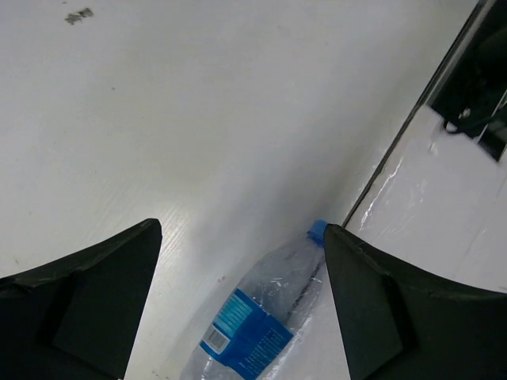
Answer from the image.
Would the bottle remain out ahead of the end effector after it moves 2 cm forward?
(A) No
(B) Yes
(B)
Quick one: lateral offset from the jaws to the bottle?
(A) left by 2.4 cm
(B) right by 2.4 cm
(B)
